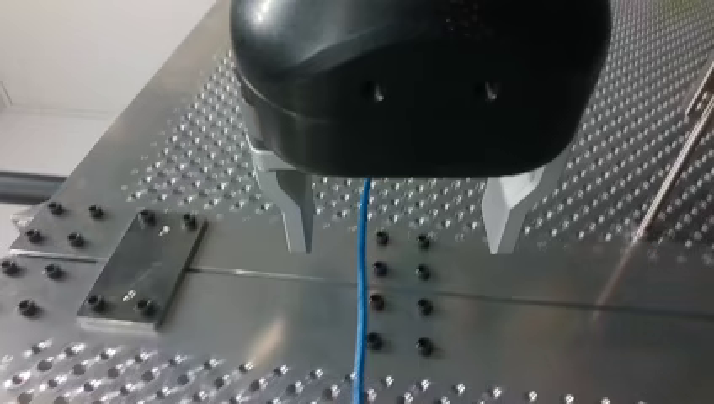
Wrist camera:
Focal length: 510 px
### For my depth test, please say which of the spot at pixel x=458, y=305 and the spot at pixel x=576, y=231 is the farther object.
The spot at pixel x=576, y=231, it's more distant.

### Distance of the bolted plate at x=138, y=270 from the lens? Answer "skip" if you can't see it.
About 33.6 centimeters from the camera.

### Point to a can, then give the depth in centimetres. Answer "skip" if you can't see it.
skip

